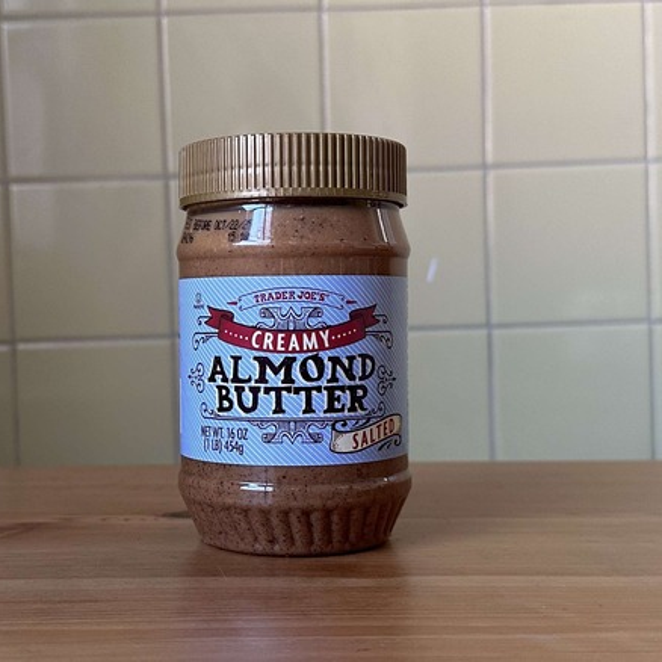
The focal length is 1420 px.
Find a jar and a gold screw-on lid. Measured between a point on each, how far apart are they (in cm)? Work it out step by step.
Jar: pixel (292, 342), depth: about 45.3 cm
Gold screw-on lid: pixel (293, 167), depth: about 45.4 cm
Offset across the image: about 5.6 cm
Depth offset = 45.4 - 45.3 = 0.1 cm
Distance = sqrt(offset across the image^2 + depth offset^2) = sqrt(5.6^2 + 0.1^2) = 5.6 cm
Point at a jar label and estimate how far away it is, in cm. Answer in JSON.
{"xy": [293, 369], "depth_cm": 45.4}
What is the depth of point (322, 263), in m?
0.454
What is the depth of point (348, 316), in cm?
45.7
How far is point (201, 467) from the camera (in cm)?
47.1
